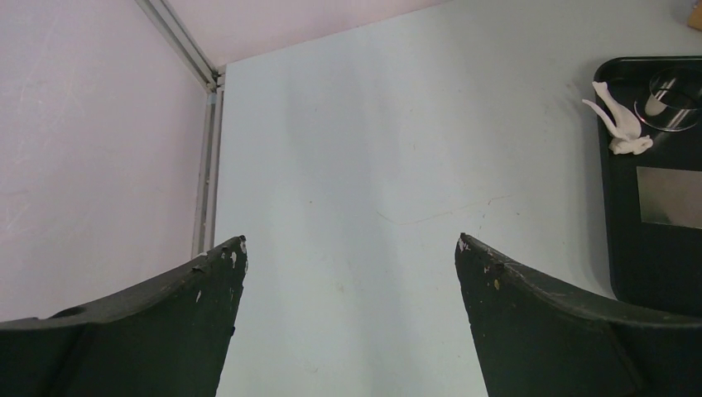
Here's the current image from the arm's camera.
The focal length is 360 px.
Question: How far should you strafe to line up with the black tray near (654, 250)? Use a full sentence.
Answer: The left/right displacement of the black tray relative to the tool tip is 0.317 m right.

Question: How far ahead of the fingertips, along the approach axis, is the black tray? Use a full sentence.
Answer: To be level with the black tray, the gripper must still advance 0.115 m.

